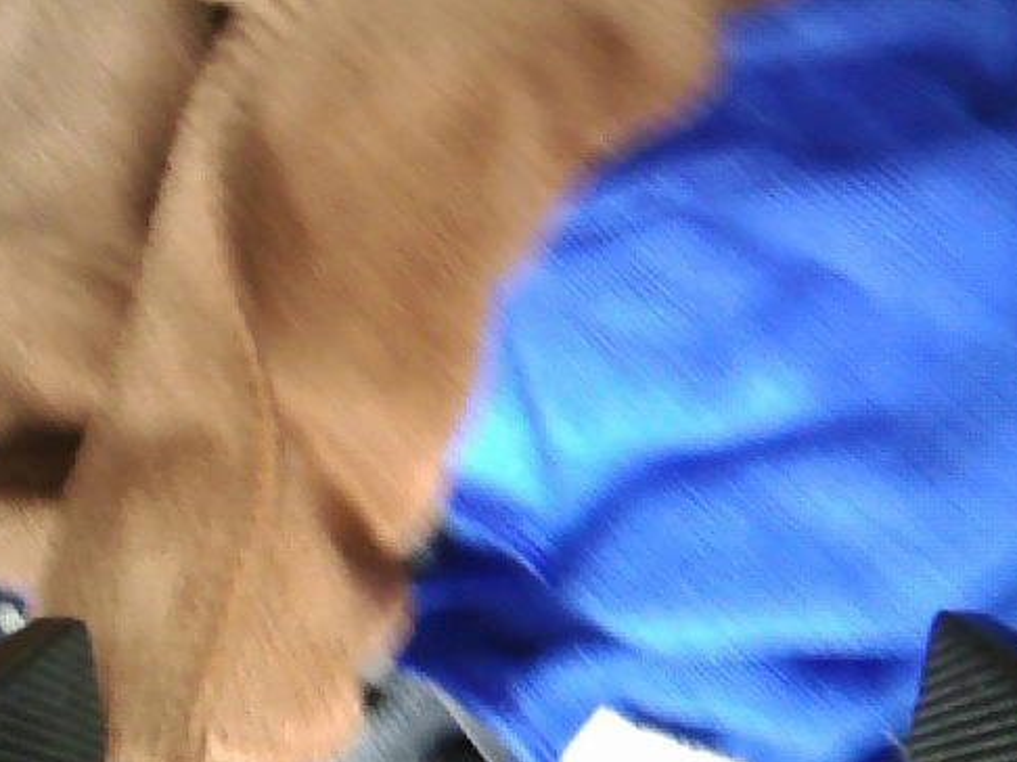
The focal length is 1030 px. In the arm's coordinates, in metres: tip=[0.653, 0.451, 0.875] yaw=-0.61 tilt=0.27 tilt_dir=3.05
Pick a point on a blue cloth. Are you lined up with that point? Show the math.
Blue cloth: at (829, 382)
Spot straight below the gripper: (602, 403)
Offset right in the picture: about 0.038 m
Offset up in the picture: about 0.009 m
Picture right, in the arm's axes = (cos(yaw), sin(yaw)) = (cos(-0.61), sin(-0.61)) = (0.820, -0.573)
Picture up, in the arm's axes = (-sin(yaw), cos(yaw)) = (0.573, 0.820)
Move = offset right * picture right + offset up * picture up = 0.038 * (0.820, -0.573) + 0.009 * (0.573, 0.820) = (0.036, -0.014) m
Target = tip + move = (0.653, 0.451) + (0.036, -0.014) = (0.689, 0.437) m
Length of the move = sqrt(0.036^2 + (-0.014)^2) = 0.039 m
Lined up (within 0.02 m)? 0.039 >= 0.02, so no
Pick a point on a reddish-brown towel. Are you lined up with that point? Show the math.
Reddish-brown towel: at (262, 338)
Spot straight below the gripper: (602, 403)
Offset right in the picture: about -0.044 m
Offset up in the picture: about 0.026 m
Picture right, in the arm's axes = (cos(yaw), sin(yaw)) = (cos(-0.61), sin(-0.61)) = (0.820, -0.573)
Picture up, in the arm's axes = (-sin(yaw), cos(yaw)) = (0.573, 0.820)
Move = offset right * picture right + offset up * picture up = -0.044 * (0.820, -0.573) + 0.026 * (0.573, 0.820) = (-0.021, 0.047) m
Target = tip + move = (0.653, 0.451) + (-0.021, 0.047) = (0.632, 0.498) m
Length of the move = sqrt((-0.021)^2 + 0.047^2) = 0.051 m
Lined up (within 0.02 m)? 0.051 >= 0.02, so no
